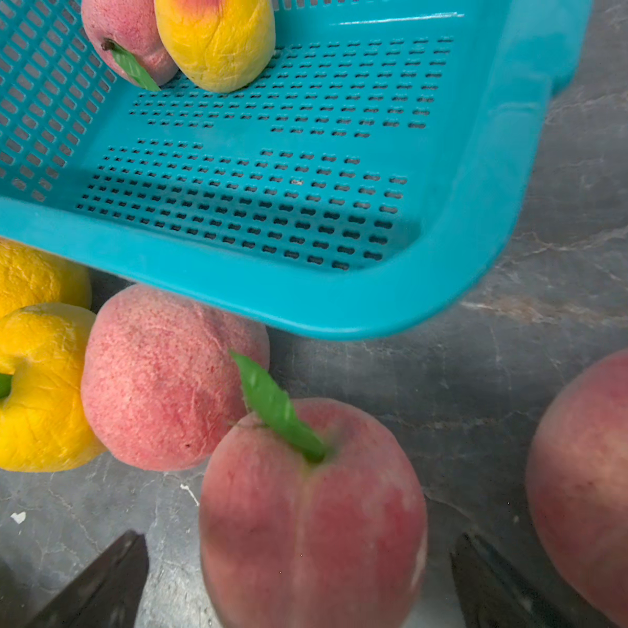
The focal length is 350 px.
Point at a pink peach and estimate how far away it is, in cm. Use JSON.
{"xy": [284, 522], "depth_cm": 8.9}
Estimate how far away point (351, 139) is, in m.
0.215
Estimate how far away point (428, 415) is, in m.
0.154
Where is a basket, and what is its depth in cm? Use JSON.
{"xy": [316, 199], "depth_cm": 21.1}
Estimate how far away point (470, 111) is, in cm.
7.8
